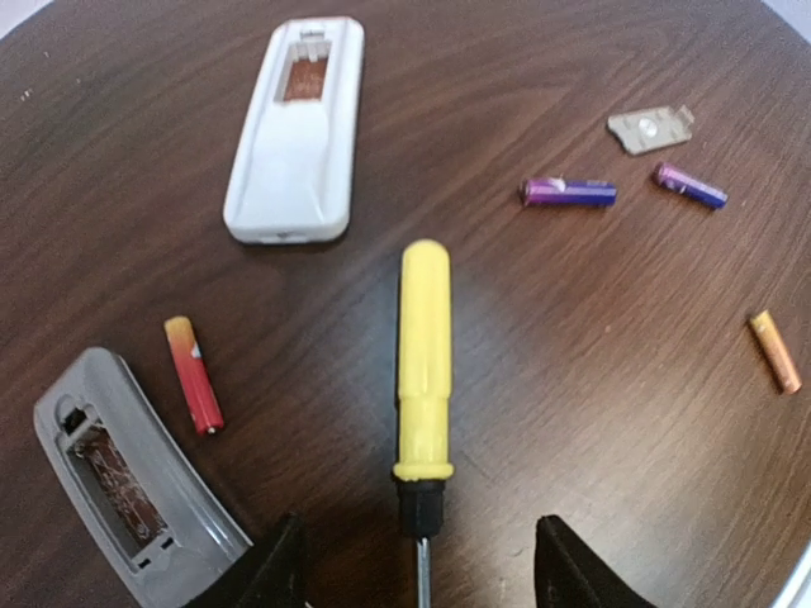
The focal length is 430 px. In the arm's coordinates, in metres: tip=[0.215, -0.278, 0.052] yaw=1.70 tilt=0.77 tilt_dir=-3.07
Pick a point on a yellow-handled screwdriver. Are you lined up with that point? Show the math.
Yellow-handled screwdriver: at (423, 468)
Going straight down, the gripper lands at: (415, 522)
Offset right in the picture ≈ 0.003 m
Offset up in the picture ≈ 0.017 m
Picture right, in the arm's axes = (cos(yaw), sin(yaw)) = (cos(1.70), sin(1.70)) = (-0.129, 0.992)
Picture up, in the arm's axes = (-sin(yaw), cos(yaw)) = (-0.992, -0.129)
Move = offset right × picture right + offset up × picture up = 0.003 × (-0.129, 0.992) + 0.017 × (-0.992, -0.129) = (-0.017, 0.001) m
Target = tip + move = (0.215, -0.278) + (-0.017, 0.001) = (0.198, -0.277) m
Distance to move = √((-0.017)² + 0.001²) = 0.017 m
Lined up (within 0.02 m)? 0.017 < 0.02, so yes
